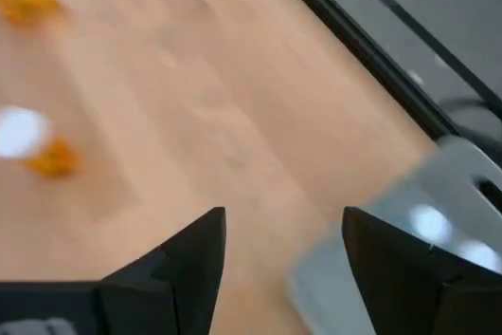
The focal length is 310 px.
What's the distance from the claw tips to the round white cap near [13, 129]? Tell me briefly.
Close to 24.8 cm.
